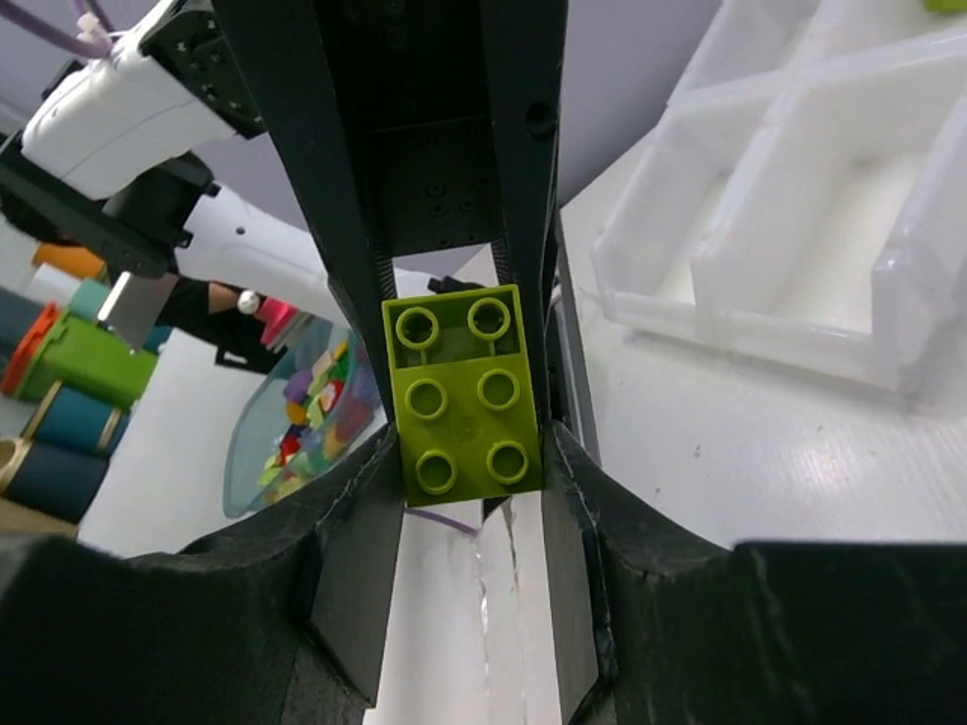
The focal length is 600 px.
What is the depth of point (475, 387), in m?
0.133
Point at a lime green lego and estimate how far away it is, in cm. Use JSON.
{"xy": [458, 348], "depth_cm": 13.7}
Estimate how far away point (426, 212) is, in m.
0.188
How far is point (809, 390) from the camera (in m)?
0.372
